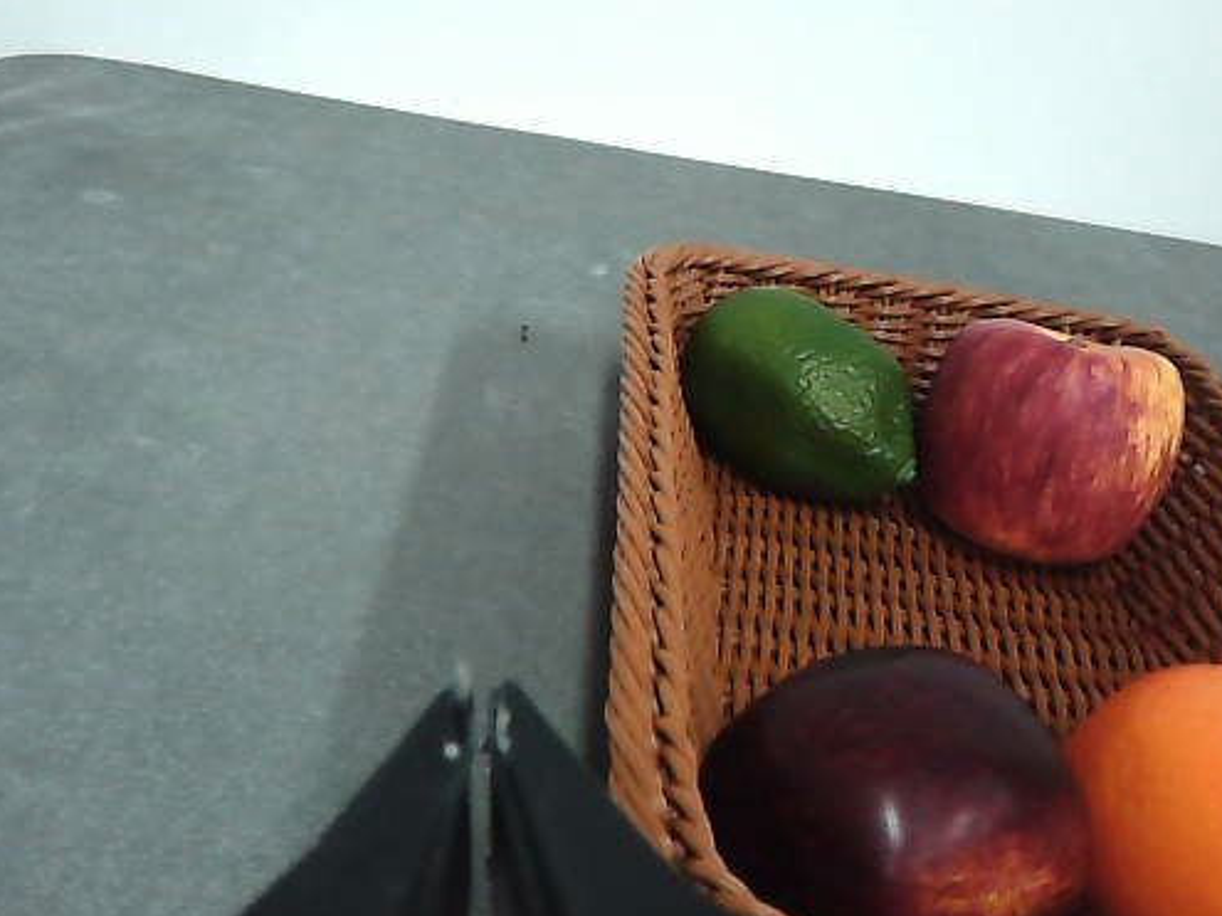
Measure longest side of the green lime-like fruit seen at (801, 393). Give it in millimetres. Leave out the unit. 83
Could you tell me whether the green lime-like fruit seen at (801, 393) would fit into a gap 38 millimetres wide? Nope
Next: the orange fruit seen at (1176, 833) or the red-yellow apple seen at (1047, 438), which is closer to the camera? orange fruit
